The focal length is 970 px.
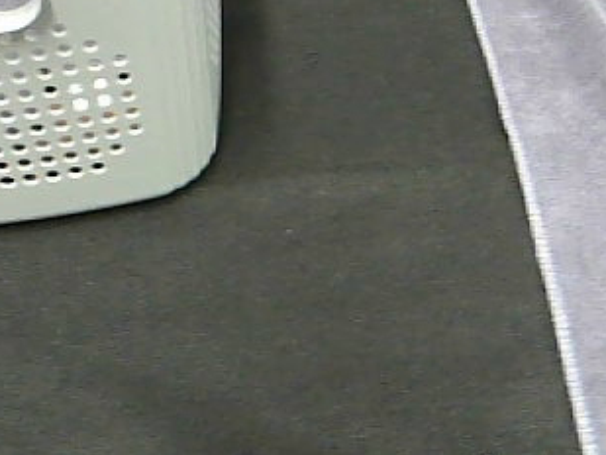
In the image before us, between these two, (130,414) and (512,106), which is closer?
(130,414)

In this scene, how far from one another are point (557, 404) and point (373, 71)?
0.22 meters

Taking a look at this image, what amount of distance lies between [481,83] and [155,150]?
0.19 m

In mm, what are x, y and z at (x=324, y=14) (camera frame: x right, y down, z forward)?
(13, -124, 565)

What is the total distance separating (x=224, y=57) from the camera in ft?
1.78

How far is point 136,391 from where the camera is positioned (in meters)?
0.41

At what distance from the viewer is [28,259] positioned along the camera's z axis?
456 millimetres

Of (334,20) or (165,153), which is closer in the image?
(165,153)

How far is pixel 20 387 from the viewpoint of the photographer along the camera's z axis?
1.352 feet

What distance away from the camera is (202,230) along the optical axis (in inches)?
18.27

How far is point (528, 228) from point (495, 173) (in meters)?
0.04

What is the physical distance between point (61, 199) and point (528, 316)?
0.721ft

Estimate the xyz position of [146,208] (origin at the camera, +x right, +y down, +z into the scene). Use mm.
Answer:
(-77, -9, 474)

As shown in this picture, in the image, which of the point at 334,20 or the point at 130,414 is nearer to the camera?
the point at 130,414

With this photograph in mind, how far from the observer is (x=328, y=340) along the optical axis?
42.2 centimetres

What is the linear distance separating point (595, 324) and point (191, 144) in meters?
0.20

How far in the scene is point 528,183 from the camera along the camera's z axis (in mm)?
476

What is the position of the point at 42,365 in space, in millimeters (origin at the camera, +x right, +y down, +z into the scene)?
(-113, 60, 418)

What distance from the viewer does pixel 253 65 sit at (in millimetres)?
538

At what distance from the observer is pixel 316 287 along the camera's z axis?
17.33 inches

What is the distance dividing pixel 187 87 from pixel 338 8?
16.7 centimetres
